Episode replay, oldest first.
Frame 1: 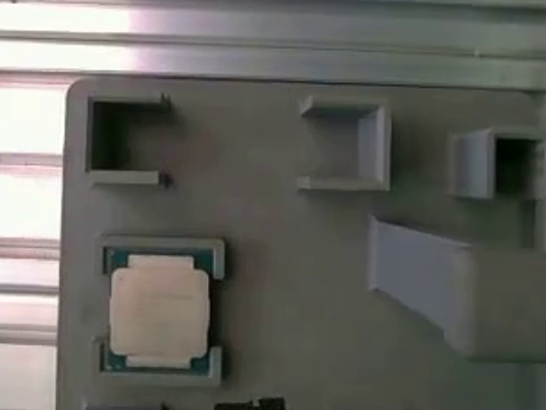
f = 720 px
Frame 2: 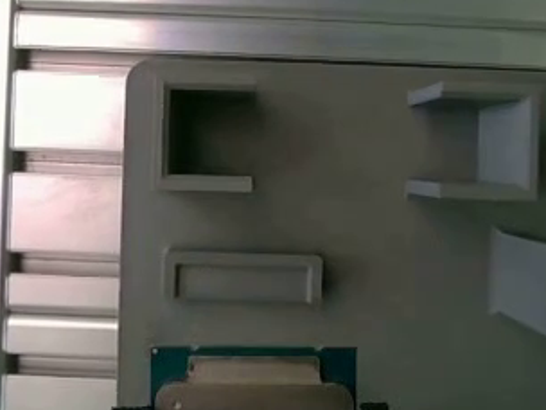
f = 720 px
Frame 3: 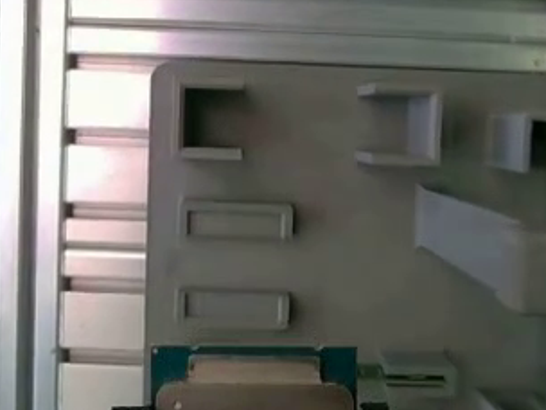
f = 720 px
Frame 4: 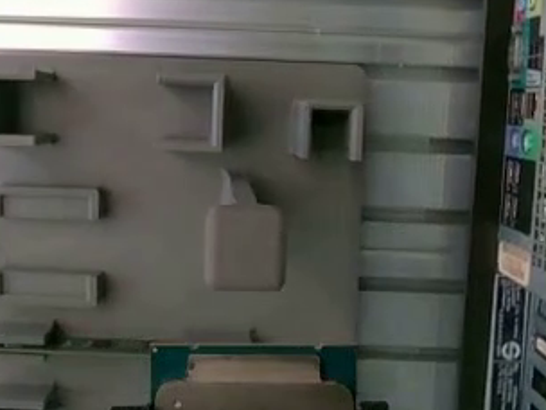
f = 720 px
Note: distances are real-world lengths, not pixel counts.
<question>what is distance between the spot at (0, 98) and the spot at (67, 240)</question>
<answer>The distance separating the spot at (0, 98) and the spot at (67, 240) is roughly 0.086 meters.</answer>
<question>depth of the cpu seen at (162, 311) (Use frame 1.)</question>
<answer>Along the camera's viewing axis, the cpu seen at (162, 311) is 0.312 meters out.</answer>
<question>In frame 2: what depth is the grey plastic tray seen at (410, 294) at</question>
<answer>The distance between the lens and the grey plastic tray seen at (410, 294) is 0.281 meters.</answer>
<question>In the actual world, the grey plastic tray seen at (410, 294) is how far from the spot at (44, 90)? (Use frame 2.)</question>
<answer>The grey plastic tray seen at (410, 294) and the spot at (44, 90) sit about 0.162 meters from each other.</answer>
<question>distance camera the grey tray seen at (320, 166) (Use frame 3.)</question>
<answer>By my estimate, the grey tray seen at (320, 166) is 0.378 meters from the camera.</answer>
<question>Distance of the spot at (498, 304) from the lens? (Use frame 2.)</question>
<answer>The range from the camera to the spot at (498, 304) is 0.281 meters.</answer>
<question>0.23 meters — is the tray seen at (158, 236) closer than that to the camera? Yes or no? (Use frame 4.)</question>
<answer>No</answer>
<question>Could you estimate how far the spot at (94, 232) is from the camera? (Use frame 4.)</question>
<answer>The spot at (94, 232) lies at roughly 0.392 meters from the camera.</answer>
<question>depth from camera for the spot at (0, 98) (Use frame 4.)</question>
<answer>The photo places the spot at (0, 98) at a depth of 0.367 meters.</answer>
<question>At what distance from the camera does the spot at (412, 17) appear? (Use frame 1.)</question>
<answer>From the lens, the spot at (412, 17) is about 0.339 meters away.</answer>
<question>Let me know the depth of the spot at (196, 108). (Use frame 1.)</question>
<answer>The spot at (196, 108) has a depth from the camera of 0.325 meters.</answer>
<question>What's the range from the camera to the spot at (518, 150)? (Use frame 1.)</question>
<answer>The photo places the spot at (518, 150) at a depth of 0.318 meters.</answer>
